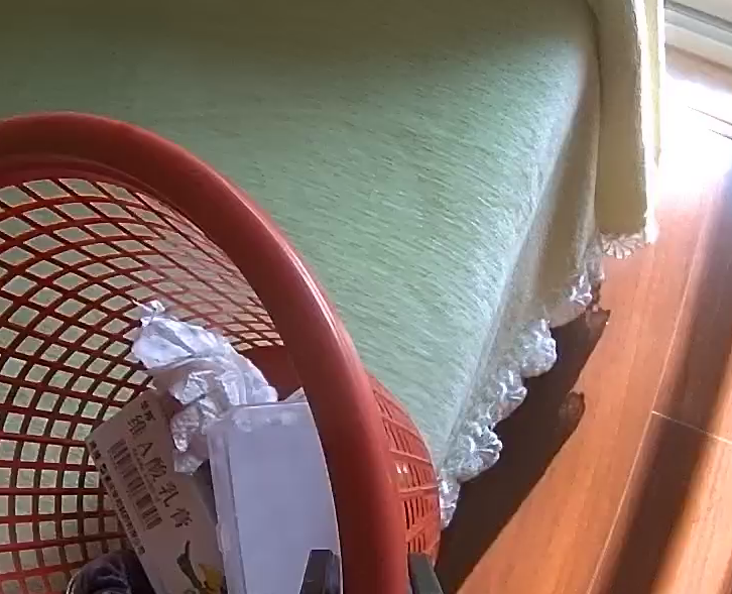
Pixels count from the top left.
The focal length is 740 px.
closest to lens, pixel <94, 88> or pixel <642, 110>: Pixel <94, 88>.
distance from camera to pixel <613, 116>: 0.51 m.
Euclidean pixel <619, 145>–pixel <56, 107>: 0.38 m.
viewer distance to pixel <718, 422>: 0.70 m.
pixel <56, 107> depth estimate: 0.43 m.
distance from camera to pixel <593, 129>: 0.50 m.
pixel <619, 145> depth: 0.53 m.
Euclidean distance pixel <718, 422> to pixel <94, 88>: 0.64 m.
